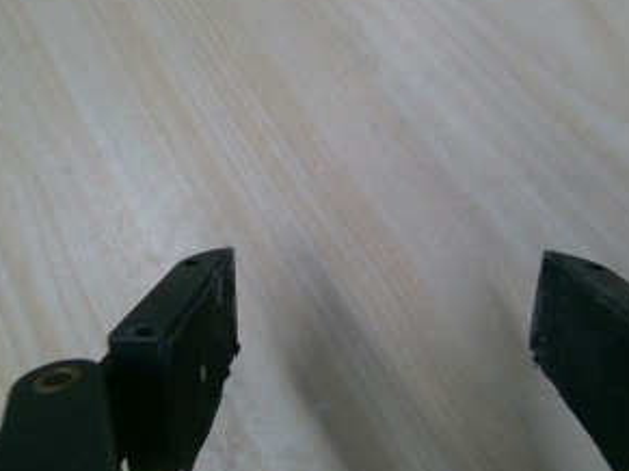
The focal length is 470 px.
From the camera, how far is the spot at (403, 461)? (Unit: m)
0.112
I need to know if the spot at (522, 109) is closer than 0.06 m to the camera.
No.
